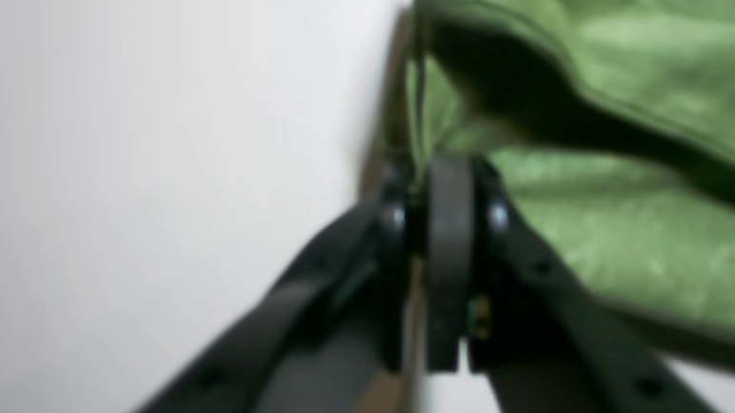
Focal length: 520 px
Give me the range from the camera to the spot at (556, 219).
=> approx. 5.2 in
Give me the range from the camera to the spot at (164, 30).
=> approx. 5.5 in
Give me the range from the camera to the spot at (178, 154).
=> approx. 5.4 in
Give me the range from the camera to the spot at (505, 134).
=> approx. 5.3 in
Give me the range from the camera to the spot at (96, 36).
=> approx. 5.5 in
